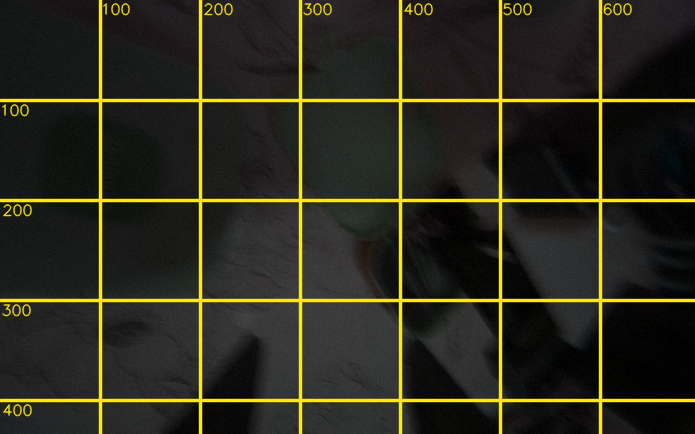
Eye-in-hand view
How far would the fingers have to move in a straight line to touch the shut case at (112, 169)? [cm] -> 11.9
